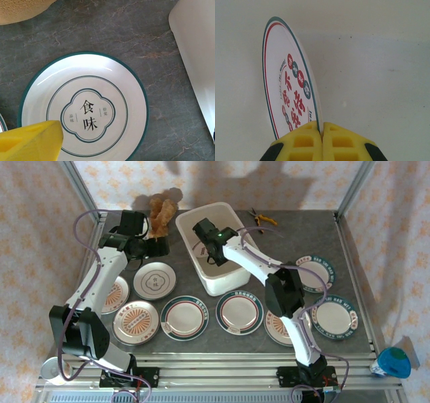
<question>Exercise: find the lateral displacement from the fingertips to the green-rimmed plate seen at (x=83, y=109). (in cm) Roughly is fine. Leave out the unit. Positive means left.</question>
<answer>8</answer>
